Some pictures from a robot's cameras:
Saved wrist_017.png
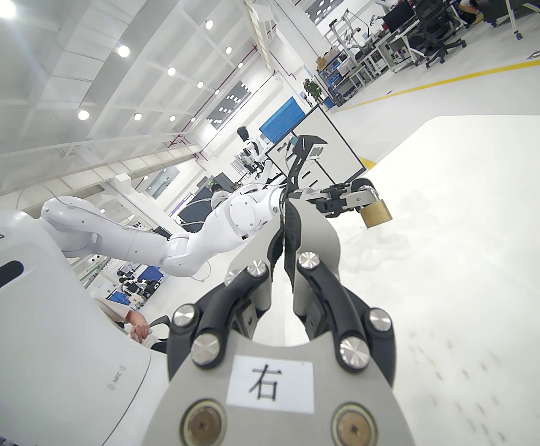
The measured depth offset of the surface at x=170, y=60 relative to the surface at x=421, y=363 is thirteen feet.
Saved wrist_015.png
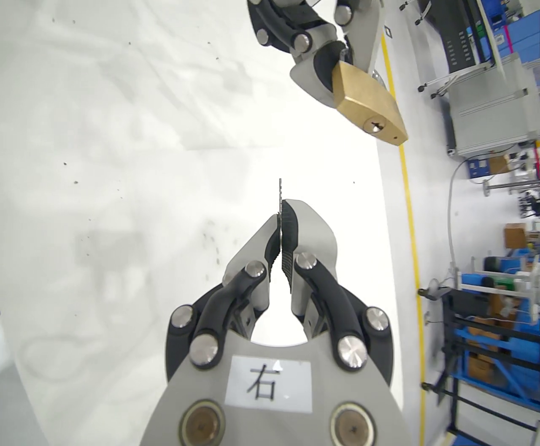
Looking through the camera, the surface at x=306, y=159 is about one foot away.
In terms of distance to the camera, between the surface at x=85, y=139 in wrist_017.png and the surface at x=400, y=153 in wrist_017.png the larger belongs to the surface at x=85, y=139 in wrist_017.png.
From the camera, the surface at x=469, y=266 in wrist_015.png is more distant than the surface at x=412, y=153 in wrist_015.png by two feet.
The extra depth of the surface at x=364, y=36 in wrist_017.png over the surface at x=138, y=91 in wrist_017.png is three feet.
